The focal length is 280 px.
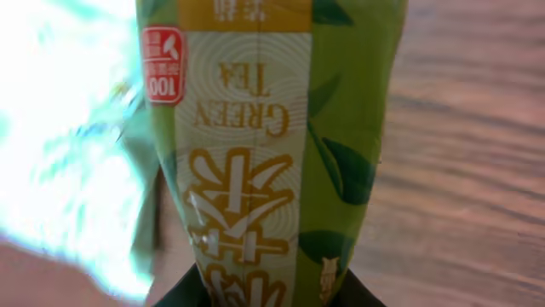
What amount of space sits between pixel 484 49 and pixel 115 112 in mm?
135

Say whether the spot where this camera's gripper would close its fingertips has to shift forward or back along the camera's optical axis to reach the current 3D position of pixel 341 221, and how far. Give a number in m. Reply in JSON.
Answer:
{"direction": "back", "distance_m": 0.027}

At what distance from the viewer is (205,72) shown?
0.062m

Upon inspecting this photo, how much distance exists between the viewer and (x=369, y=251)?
119mm

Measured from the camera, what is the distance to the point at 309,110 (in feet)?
0.209

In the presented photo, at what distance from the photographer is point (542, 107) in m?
0.094

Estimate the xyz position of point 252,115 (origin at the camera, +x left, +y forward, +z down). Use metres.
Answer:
(0.004, 0.063, -0.008)

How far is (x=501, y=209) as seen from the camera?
10.7cm

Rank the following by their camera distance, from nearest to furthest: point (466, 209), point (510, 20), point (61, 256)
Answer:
1. point (510, 20)
2. point (466, 209)
3. point (61, 256)

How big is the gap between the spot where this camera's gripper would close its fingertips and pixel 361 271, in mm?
53

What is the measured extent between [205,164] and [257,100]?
19 mm

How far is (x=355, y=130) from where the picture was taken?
6.8 centimetres

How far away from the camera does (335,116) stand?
65mm

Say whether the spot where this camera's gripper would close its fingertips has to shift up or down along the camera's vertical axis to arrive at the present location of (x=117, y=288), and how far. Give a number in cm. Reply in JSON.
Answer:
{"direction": "down", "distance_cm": 3.5}

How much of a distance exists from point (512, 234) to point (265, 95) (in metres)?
0.118

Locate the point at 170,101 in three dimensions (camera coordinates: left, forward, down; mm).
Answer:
(23, 64, -12)

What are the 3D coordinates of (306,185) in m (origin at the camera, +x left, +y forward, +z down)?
(-0.009, 0.065, 0.008)

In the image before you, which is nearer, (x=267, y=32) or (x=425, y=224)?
(x=267, y=32)

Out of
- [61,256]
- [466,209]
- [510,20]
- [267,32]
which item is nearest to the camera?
[267,32]

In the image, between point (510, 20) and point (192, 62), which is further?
point (510, 20)

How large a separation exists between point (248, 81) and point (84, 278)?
0.480ft

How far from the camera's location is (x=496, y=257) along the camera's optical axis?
4.47 inches

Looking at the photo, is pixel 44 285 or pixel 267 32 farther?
pixel 44 285

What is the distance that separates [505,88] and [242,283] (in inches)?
4.18

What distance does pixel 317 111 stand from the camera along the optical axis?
64 mm

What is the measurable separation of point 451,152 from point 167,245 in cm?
12.7

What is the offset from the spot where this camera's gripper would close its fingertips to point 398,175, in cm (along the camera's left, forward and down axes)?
(-5.1, 1.3, -2.6)
